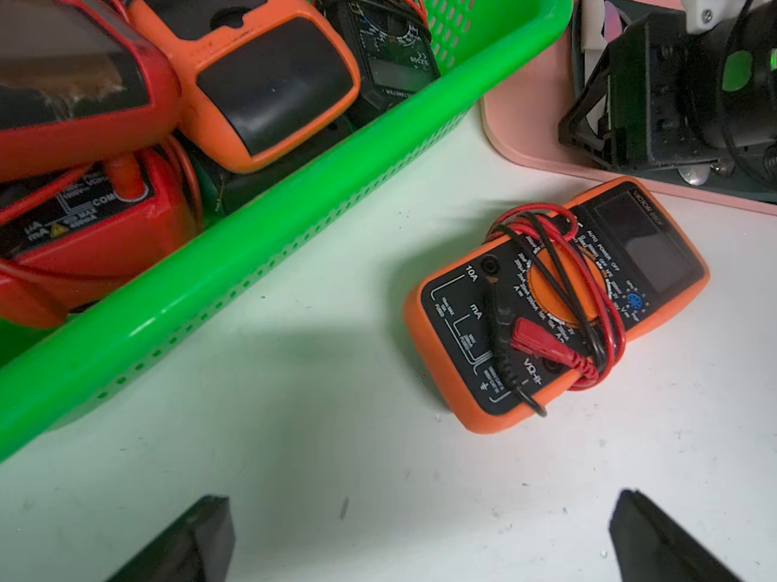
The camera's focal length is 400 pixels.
Query: If a tool must reach the orange multimeter near [648, 266] from the side not facing the red multimeter near [33, 87], is that left or right, from the camera's view? Format: JSON
Result: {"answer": "right"}
Query: Interpolating halfway from the red multimeter near [33, 87] toward the orange multimeter near [648, 266], is the new point to the left or right of where you started? Format: JSON
Result: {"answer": "right"}
